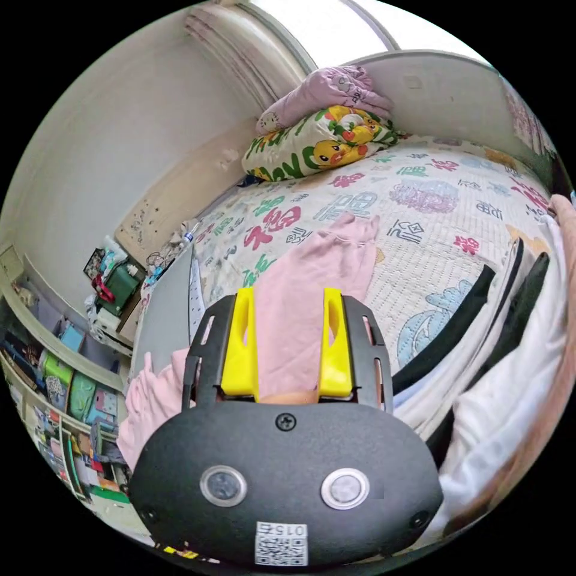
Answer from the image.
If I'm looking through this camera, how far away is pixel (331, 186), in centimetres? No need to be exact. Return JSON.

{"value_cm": 61}

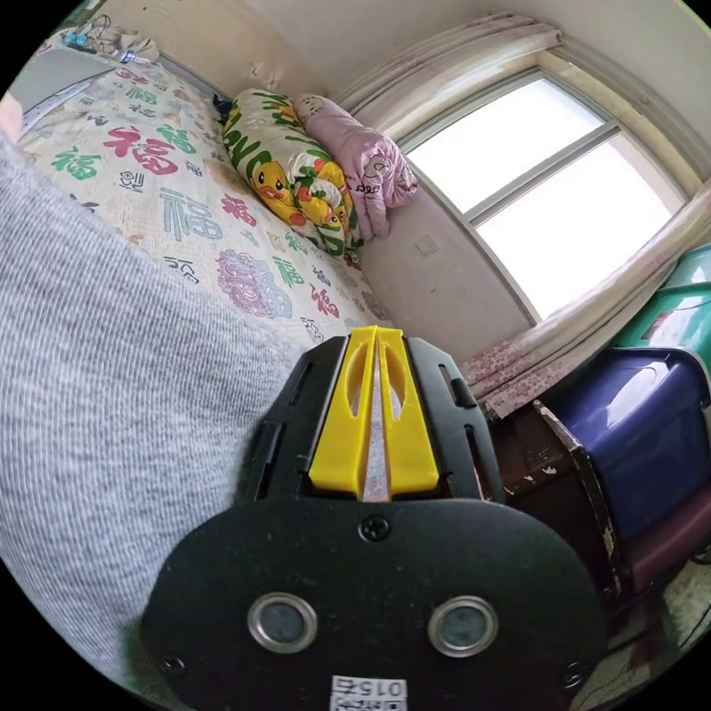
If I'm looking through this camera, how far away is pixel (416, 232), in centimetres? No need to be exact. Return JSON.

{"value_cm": 128}

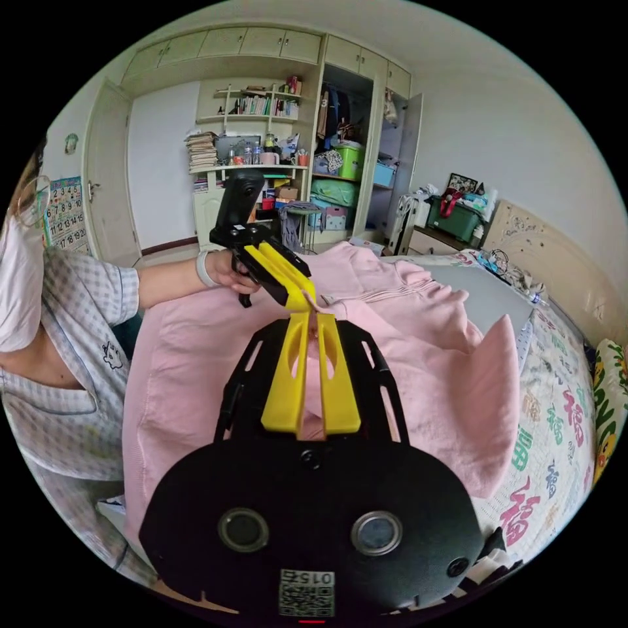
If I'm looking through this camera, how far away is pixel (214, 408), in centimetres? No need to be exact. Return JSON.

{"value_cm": 20}

